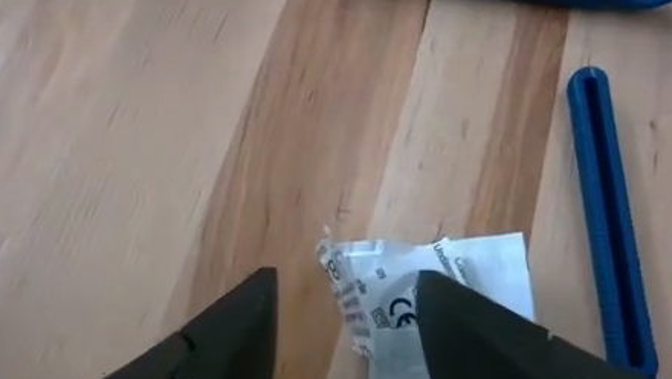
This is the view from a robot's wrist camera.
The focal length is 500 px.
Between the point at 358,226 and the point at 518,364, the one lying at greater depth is the point at 358,226.
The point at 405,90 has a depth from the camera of 6 in.
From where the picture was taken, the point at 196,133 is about 5 in away.
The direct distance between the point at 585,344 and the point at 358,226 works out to 3 in.
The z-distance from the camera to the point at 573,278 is 5 in.
